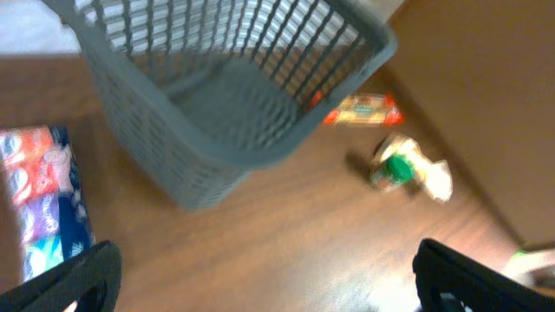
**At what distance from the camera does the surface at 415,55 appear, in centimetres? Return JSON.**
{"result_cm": 94.0}

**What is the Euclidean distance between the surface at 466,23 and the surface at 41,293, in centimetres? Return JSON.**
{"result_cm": 103.8}

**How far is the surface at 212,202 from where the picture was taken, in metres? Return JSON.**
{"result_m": 0.427}

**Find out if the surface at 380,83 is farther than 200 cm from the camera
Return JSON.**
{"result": false}

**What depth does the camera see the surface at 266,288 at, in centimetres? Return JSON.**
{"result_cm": 46.1}

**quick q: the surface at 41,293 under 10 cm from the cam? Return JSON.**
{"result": true}

